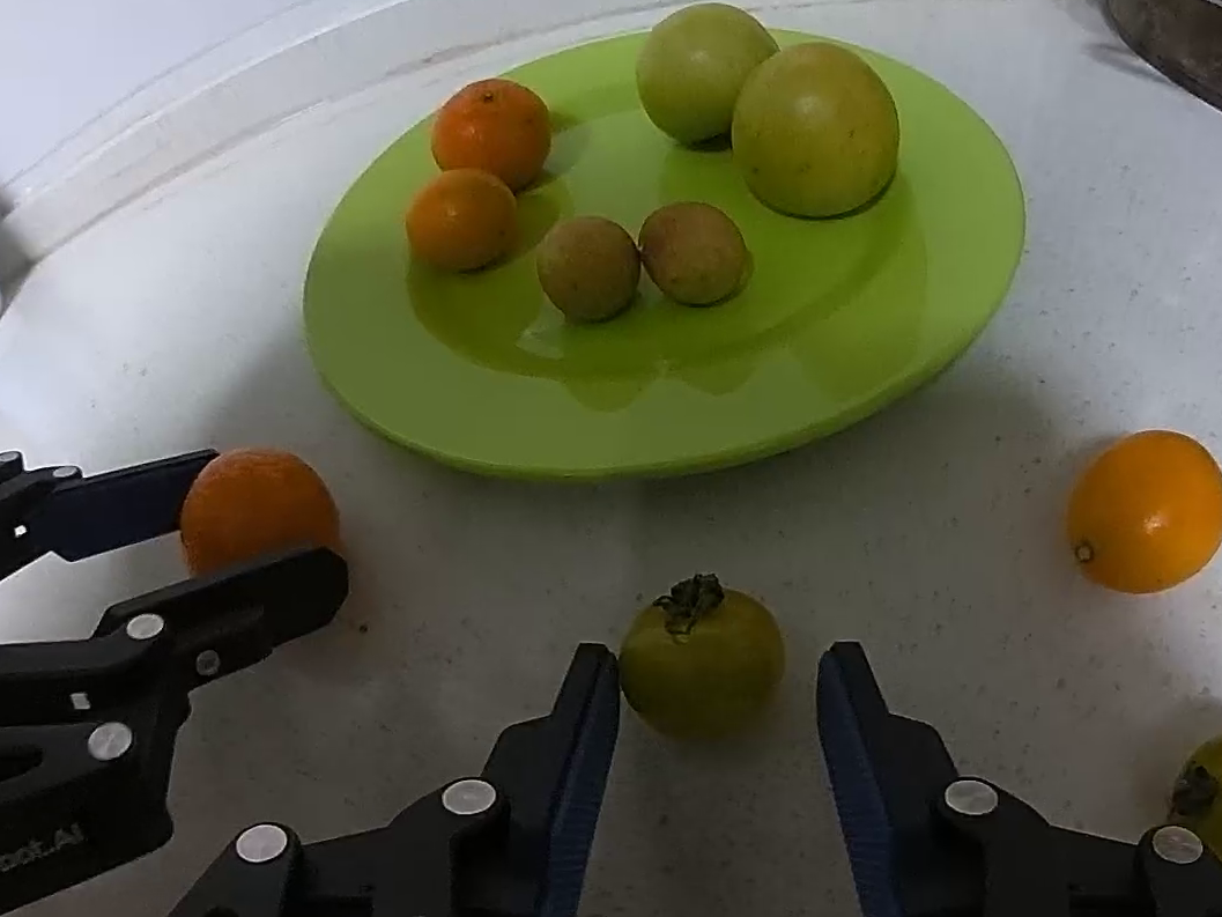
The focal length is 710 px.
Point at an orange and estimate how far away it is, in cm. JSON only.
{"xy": [1147, 512], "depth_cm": 11.9}
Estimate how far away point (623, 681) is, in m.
0.12
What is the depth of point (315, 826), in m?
0.12
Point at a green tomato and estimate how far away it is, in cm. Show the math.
Location: (704, 658)
Opposite edges: (655, 729), (745, 594)
Span in the image = sqrt((745 - 655)**2 + (729 - 594)**2) = 162 px
Actual span ~ 2.8 cm
Distance from the camera = focal length * actual span / span in the image = 710 * 2.8 / 162 = 12.3 cm
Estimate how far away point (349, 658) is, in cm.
14.5
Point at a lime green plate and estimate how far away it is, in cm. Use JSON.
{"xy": [852, 309], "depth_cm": 17.2}
